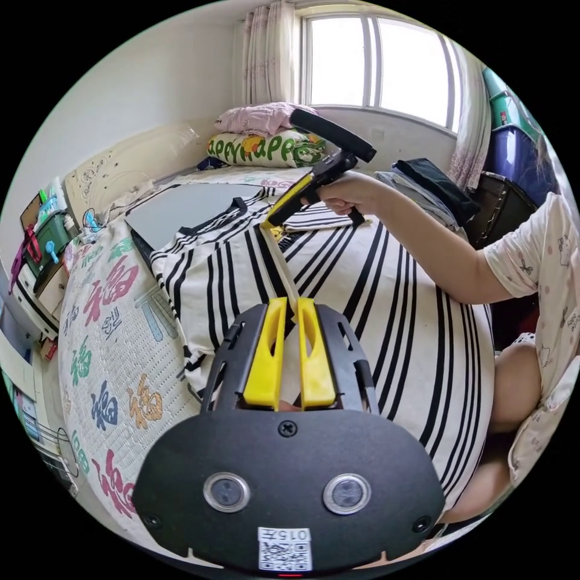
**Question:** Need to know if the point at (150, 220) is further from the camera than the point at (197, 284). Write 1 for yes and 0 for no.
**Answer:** 1

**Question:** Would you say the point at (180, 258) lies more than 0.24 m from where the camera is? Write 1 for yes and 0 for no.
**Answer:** 1

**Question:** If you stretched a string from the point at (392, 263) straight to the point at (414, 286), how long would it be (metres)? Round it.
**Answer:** 0.06 m.

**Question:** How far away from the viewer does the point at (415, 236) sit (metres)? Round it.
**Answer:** 0.21 m.

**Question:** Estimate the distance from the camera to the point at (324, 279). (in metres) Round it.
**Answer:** 0.27 m.

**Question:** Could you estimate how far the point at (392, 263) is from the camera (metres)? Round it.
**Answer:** 0.30 m.

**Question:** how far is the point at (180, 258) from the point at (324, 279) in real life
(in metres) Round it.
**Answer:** 0.29 m.

